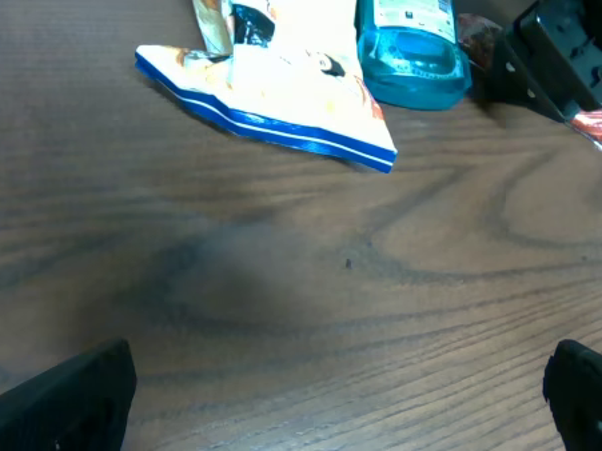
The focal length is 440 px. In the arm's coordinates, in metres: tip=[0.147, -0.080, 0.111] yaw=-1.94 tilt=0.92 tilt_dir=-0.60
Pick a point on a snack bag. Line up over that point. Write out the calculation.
Snack bag: at (274, 84)
Spot straight below the gripper: (261, 389)
Gap right in the image ≈ -0.011 m, ignoring height (the point only appears right of the landing spot because of the viewpoint)
Gap up in the image ≈ 0.140 m
Image right, in the arm's axes = (cos(yaw), sin(yaw)) = (cos(-1.94), sin(-1.94)) = (-0.361, -0.933)
Image up, in the arm's axes = (-sin(yaw), cos(yaw)) = (0.933, -0.361)
Move = gap right · image right + gap up · image up = -0.011 · (-0.361, -0.933) + 0.140 · (0.933, -0.361) = (0.135, -0.040) m
Target = tip + move = (0.147, -0.080) + (0.135, -0.040) = (0.282, -0.120) m
Distance to move = √(0.135² + (-0.040)²) = 0.141 m
Lined up before the move (within 0.02 m)? 0.141 ≥ 0.02, so no
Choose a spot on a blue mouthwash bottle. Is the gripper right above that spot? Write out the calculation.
Blue mouthwash bottle: at (413, 59)
Spot straight below the gripper: (261, 389)
Gap right in the image ≈ 0.073 m
Gap up in the image ≈ 0.189 m
Image right, in the arm's axes = (cos(yaw), sin(yaw)) = (cos(-1.94), sin(-1.94)) = (-0.361, -0.933)
Image up, in the arm's axes = (-sin(yaw), cos(yaw)) = (0.933, -0.361)
Move = gap right · image right + gap up · image up = 0.073 · (-0.361, -0.933) + 0.189 · (0.933, -0.361) = (0.150, -0.136) m
Target = tip + move = (0.147, -0.080) + (0.150, -0.136) = (0.297, -0.216) m
Distance to move = √(0.150² + (-0.136)²) = 0.202 m
Lined up (within 0.02 m)? 0.202 ≥ 0.02, so no
